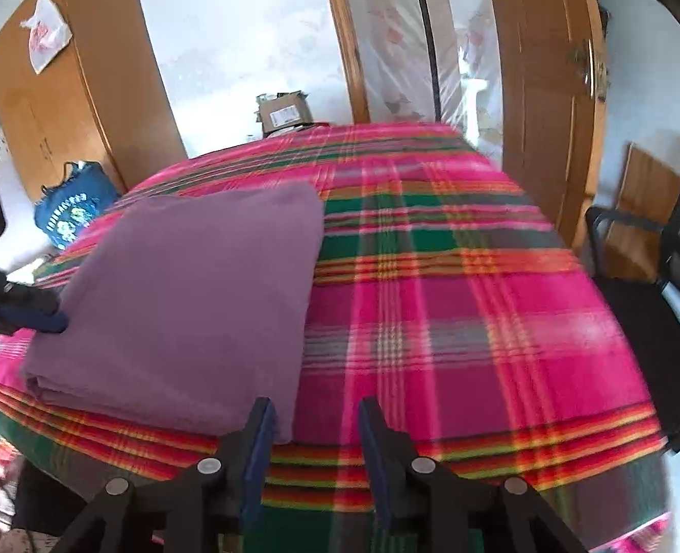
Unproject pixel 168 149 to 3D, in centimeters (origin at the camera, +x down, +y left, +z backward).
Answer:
(-72.2, 89.7, -141.8)

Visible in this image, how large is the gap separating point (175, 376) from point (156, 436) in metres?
0.039

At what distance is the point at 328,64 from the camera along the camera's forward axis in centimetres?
125.2

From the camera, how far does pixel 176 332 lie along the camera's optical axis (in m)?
0.158

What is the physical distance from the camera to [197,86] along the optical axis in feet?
4.379

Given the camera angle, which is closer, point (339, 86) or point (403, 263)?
point (403, 263)

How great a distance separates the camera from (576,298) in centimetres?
16.9

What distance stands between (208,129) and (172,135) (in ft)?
0.686

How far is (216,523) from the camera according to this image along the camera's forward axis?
0.055 meters

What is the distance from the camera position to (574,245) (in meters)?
0.815

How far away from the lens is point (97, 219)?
55.1cm

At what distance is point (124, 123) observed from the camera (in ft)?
3.513

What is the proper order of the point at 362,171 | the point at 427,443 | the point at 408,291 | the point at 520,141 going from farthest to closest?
the point at 520,141
the point at 362,171
the point at 408,291
the point at 427,443

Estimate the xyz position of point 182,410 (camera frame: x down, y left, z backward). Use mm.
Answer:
(62, 76, -127)

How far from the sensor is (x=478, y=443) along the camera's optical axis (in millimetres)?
113

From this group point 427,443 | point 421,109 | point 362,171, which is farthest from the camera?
point 421,109

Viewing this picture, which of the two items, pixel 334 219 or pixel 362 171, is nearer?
pixel 334 219

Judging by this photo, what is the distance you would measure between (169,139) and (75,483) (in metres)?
1.762

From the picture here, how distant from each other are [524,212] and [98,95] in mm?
1531

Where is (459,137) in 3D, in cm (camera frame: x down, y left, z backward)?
(-26.2, -22.2, -51.1)

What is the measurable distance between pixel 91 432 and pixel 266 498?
0.434 feet

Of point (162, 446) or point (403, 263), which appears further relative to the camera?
point (403, 263)

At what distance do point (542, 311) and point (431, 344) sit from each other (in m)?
0.080
